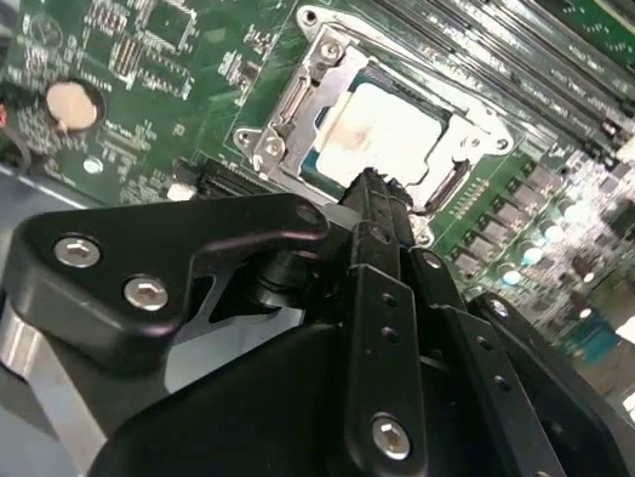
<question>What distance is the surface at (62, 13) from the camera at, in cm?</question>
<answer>18.4 cm</answer>
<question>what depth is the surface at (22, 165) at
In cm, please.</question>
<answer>20.3 cm</answer>
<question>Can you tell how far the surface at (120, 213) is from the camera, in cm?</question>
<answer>8.3 cm</answer>
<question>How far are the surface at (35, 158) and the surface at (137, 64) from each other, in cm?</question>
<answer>6.7 cm</answer>
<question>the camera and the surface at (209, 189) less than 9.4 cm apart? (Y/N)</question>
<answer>N</answer>
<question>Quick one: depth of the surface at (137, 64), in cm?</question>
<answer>19.3 cm</answer>
